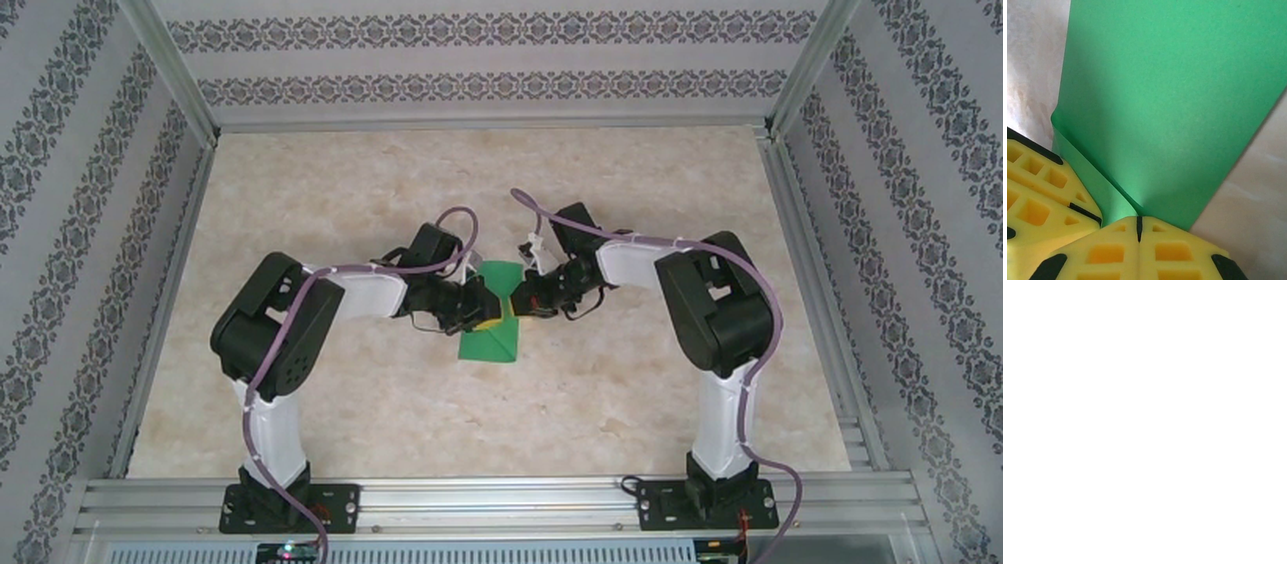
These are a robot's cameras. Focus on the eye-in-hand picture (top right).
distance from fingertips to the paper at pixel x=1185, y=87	2.3 in
